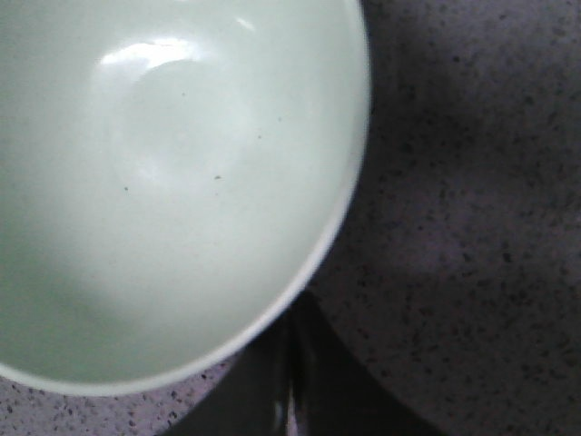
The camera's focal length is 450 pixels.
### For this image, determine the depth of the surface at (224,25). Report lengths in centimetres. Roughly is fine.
15

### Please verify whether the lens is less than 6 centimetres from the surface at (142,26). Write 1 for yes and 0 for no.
0

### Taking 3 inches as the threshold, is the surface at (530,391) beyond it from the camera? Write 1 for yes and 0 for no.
1

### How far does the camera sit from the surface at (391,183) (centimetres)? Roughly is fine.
14

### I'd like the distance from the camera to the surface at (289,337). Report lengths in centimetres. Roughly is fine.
9

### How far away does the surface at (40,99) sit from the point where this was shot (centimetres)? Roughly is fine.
15

